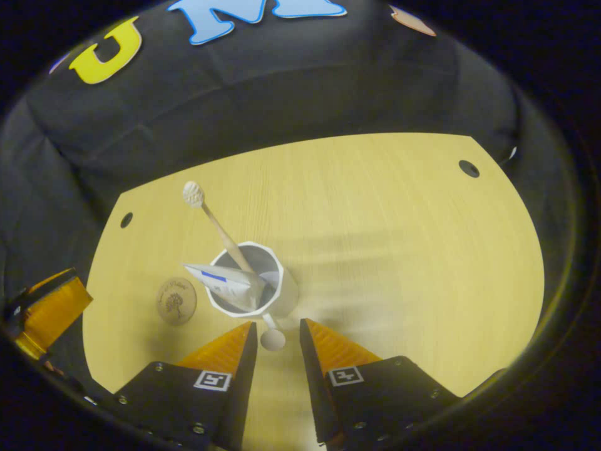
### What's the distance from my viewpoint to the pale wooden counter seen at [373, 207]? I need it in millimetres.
Roughly 299mm

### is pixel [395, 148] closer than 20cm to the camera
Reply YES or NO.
NO

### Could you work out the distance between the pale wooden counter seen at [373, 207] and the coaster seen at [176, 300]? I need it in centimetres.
Roughly 34.7cm

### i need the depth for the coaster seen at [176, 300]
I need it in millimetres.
Roughly 261mm

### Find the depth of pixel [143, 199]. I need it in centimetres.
Roughly 44.9cm

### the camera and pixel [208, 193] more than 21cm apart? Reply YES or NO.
YES

